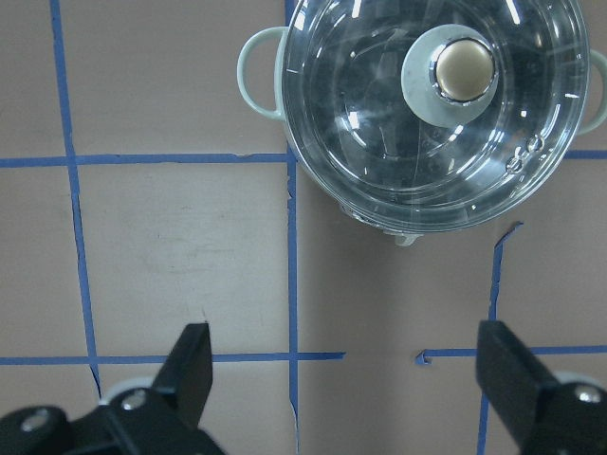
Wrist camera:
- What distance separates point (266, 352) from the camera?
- 53.5 cm.
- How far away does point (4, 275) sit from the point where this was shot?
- 50.5 cm.
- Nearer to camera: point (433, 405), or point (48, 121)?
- Point (48, 121).
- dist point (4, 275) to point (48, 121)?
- 18.5 cm.
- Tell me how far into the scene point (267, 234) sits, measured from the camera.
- 50.5 cm.
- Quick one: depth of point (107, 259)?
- 50.5 cm.
